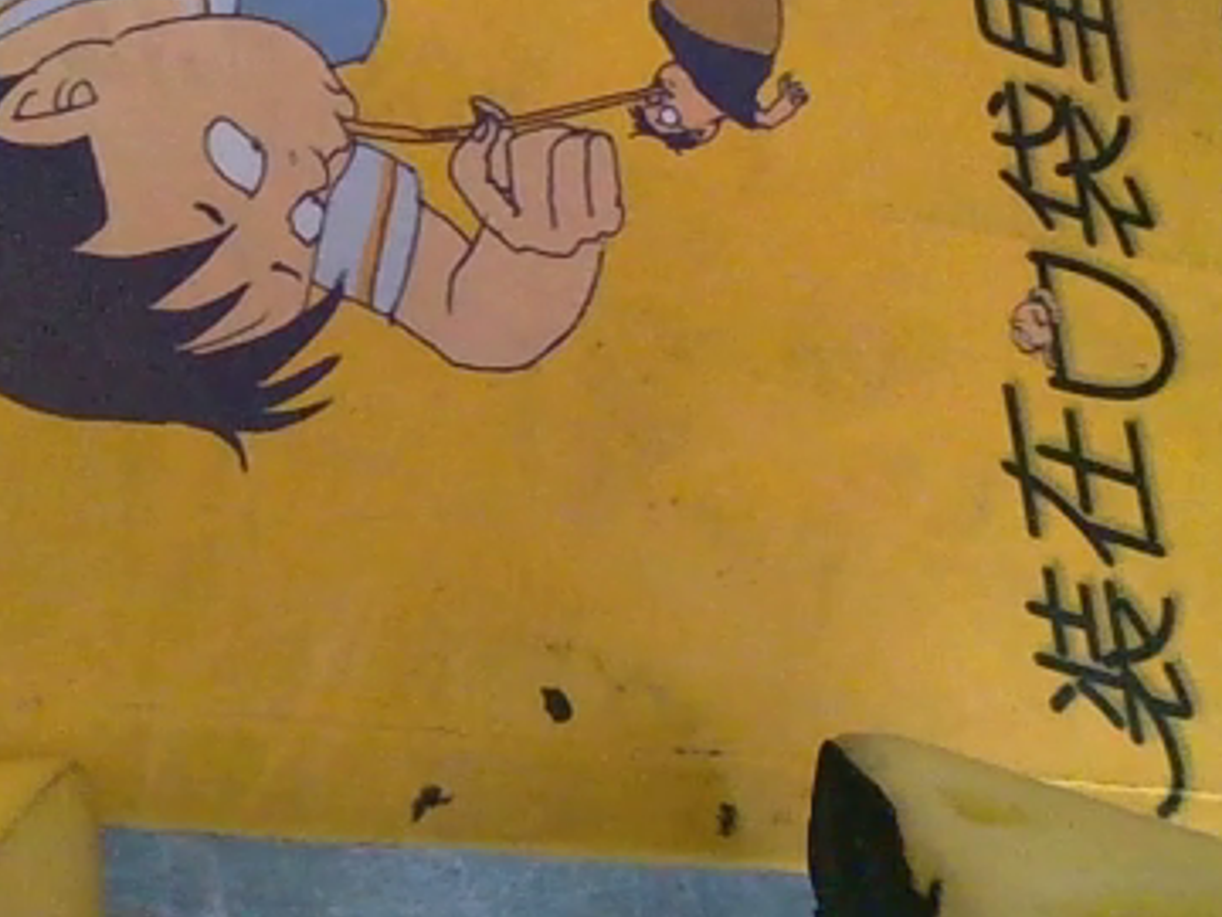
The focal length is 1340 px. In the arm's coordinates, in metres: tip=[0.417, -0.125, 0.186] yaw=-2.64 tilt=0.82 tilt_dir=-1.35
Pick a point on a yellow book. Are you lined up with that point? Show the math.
Yellow book: pixel (493, 348)
Where the gripper would land, going straight down: (450, 809)
Offset right in the image ≈ 0.003 m
Offset up in the image ≈ 0.033 m
Image right, in the arm's axes = (cos(yaw), sin(yaw)) = (cos(-2.64), sin(-2.64)) = (-0.877, -0.481)
Image up, in the arm's axes = (-sin(yaw), cos(yaw)) = (0.481, -0.877)
Move = offset right · image right + offset up · image up = 0.003 · (-0.877, -0.481) + 0.033 · (0.481, -0.877) = (0.013, -0.030) m
Goal = tip + move = (0.417, -0.125) + (0.013, -0.030) = (0.430, -0.155) m
Length of the move = √(0.013² + (-0.030)²) = 0.033 m
Lined up (within 0.02 m)? 0.033 ≥ 0.02, so no
